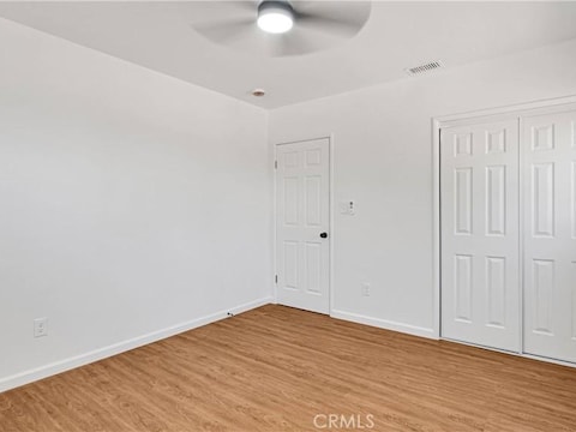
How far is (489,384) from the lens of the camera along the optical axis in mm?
2565

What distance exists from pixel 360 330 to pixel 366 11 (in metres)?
2.96

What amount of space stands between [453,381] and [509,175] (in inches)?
68.1

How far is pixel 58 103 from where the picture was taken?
2.73 m

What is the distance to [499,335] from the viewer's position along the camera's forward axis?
315cm

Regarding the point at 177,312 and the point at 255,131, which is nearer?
the point at 177,312

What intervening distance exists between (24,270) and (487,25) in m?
3.73

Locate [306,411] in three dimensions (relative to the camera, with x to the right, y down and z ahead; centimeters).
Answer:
(11, 121, 224)

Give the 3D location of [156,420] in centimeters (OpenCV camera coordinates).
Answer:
(-79, 122, 214)

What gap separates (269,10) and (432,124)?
227 cm

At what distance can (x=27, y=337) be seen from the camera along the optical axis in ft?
8.44

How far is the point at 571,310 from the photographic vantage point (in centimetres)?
284

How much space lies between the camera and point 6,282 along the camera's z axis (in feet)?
8.13

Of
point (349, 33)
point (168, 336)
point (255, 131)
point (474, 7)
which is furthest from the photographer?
point (255, 131)

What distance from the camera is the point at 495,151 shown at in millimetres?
3138

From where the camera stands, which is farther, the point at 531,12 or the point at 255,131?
the point at 255,131

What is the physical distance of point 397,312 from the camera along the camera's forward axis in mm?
3664

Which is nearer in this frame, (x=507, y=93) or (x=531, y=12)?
(x=531, y=12)

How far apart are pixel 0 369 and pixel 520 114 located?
4.37 meters

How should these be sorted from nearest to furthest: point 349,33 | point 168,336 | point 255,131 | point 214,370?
1. point 349,33
2. point 214,370
3. point 168,336
4. point 255,131

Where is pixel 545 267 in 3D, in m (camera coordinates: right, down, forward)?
(2.08, 0.41, 2.94)

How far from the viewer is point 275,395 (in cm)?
242

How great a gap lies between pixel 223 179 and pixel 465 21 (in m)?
2.70
